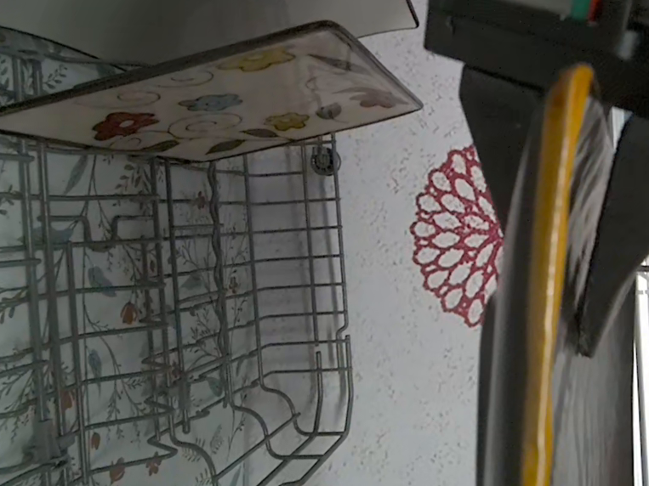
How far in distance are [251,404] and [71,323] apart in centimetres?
25.3

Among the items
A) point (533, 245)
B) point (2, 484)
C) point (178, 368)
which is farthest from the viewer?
point (178, 368)

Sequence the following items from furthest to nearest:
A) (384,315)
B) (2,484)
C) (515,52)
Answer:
1. (384,315)
2. (2,484)
3. (515,52)

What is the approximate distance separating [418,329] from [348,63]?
0.36 metres

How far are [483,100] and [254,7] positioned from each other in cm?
32.5

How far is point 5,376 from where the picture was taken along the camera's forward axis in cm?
39.9

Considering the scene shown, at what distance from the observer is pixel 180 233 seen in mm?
561

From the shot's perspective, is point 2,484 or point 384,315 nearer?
point 2,484

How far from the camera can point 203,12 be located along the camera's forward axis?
1.403ft

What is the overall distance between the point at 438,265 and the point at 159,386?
28.9cm

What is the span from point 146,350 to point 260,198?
21.9 centimetres

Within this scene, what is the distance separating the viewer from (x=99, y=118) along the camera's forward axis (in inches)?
16.04

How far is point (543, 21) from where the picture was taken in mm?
116

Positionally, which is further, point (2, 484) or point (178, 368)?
point (178, 368)

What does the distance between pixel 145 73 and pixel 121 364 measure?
22.7 centimetres

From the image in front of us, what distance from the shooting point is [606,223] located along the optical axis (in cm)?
13.0

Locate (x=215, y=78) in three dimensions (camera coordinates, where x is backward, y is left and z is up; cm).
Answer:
(-36.7, 5.8, 9.1)

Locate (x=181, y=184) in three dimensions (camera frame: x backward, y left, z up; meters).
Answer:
(-0.566, 0.116, 0.049)

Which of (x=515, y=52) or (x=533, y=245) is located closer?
(x=533, y=245)

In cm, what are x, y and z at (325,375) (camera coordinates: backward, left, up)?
(-67.7, -0.7, -13.8)

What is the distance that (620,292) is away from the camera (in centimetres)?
13.4

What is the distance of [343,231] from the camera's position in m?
0.68

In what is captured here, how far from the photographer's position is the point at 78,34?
0.42m
